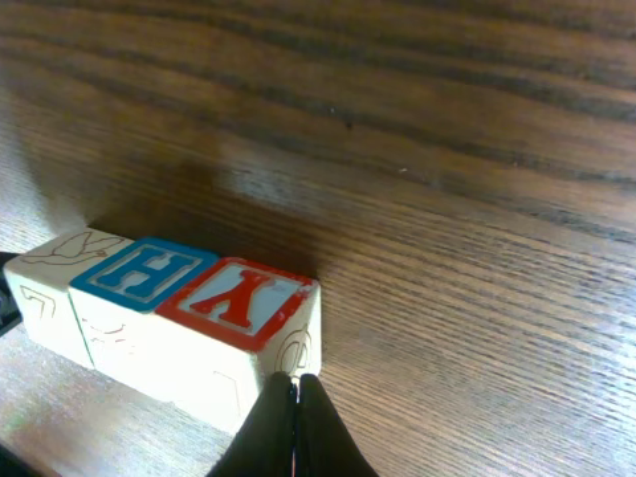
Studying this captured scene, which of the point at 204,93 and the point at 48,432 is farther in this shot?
the point at 48,432

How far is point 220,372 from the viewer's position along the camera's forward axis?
94mm

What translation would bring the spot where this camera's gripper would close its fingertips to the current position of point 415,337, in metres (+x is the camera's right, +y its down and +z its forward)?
(0.030, -0.010, 0.012)

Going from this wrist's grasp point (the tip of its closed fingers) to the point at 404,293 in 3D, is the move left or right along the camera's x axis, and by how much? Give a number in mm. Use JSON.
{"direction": "right", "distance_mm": 26}

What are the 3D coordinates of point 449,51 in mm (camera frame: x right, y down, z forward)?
(23, -33, 76)

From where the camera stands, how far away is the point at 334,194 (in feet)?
0.324

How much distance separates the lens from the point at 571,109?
73 millimetres

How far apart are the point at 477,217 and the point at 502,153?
0.54 inches

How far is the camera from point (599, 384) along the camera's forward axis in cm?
9.2

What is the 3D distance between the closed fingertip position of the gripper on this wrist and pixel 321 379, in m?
0.034

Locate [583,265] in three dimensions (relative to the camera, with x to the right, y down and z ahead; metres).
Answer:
(0.049, 0.005, 0.083)

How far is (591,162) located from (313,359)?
77 mm

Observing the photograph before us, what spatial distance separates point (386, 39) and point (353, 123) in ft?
0.056

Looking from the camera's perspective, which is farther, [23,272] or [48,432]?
[48,432]

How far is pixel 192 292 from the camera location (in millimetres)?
104

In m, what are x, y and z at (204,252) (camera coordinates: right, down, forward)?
(-0.033, 0.004, 0.123)

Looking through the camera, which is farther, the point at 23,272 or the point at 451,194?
the point at 23,272

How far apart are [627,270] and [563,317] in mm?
15

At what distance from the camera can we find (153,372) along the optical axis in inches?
4.17

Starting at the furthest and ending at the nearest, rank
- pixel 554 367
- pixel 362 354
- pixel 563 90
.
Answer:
pixel 362 354
pixel 554 367
pixel 563 90

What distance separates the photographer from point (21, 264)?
0.398 ft

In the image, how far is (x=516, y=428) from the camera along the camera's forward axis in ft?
0.345

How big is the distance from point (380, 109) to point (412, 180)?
0.62 inches

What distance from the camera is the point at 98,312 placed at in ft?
0.345

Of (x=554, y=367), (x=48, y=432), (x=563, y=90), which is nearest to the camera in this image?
(x=563, y=90)

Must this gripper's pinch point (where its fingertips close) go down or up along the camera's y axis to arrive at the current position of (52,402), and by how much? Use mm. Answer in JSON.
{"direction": "down", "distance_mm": 59}

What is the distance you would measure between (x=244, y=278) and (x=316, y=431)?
5.1 cm
